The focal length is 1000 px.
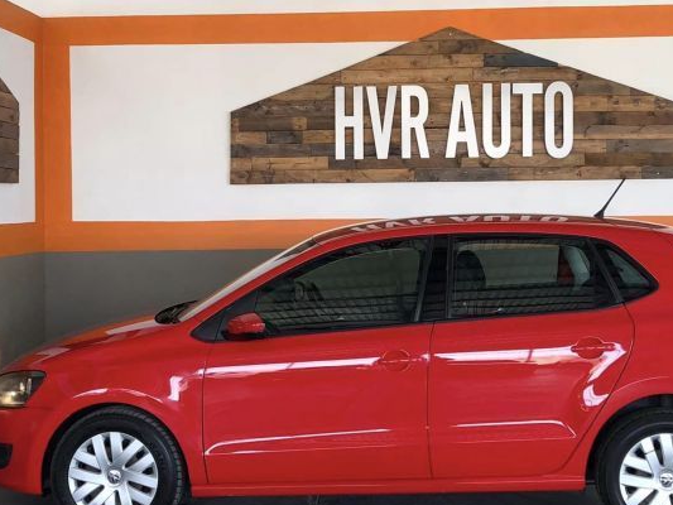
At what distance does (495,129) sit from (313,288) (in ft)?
10.0

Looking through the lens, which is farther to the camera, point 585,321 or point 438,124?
point 438,124

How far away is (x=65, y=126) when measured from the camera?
24.3 ft

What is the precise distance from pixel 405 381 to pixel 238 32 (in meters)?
3.71

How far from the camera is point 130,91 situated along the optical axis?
7383 mm

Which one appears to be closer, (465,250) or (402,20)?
(465,250)

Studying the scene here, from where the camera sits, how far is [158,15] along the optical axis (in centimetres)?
740

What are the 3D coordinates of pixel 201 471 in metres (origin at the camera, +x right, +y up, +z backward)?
(-0.64, -1.03, -4.67)

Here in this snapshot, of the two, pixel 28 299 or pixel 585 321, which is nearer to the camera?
pixel 585 321

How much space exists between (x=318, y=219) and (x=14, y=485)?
3.28 meters

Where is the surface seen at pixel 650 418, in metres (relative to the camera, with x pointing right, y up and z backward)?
(1.43, -0.76, -4.65)

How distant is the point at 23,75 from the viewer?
7027 mm

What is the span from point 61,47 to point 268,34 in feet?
5.15

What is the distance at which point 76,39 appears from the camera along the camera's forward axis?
24.3ft

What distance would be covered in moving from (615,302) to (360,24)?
3.46 metres

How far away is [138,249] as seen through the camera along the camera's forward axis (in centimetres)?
738

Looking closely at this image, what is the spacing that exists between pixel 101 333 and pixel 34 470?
751mm

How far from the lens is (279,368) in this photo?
4624mm

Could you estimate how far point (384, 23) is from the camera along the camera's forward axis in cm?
738

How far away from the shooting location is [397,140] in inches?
289

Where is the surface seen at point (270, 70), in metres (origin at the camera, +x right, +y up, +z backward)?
(-0.49, 1.35, -7.36)
